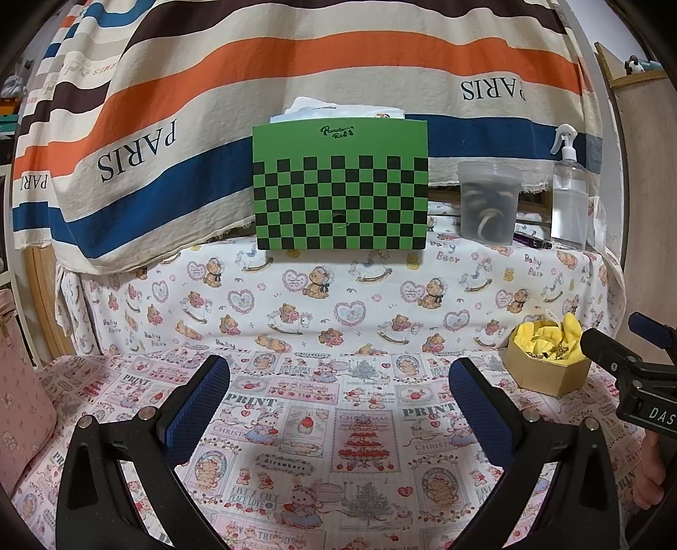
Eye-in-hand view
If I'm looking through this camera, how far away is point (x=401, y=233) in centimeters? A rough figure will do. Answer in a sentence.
The camera is 25 centimetres from point (x=401, y=233).
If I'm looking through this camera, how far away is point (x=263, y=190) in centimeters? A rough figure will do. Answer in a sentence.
The camera is 24 centimetres from point (x=263, y=190).
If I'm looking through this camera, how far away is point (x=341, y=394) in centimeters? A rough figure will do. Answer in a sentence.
The camera is 25 centimetres from point (x=341, y=394).
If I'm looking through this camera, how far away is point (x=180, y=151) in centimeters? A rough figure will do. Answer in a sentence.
The camera is 24 centimetres from point (x=180, y=151).
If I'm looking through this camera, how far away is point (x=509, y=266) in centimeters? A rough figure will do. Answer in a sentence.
The camera is 27 centimetres from point (x=509, y=266).
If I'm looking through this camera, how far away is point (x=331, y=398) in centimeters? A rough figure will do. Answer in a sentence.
The camera is 24 centimetres from point (x=331, y=398).
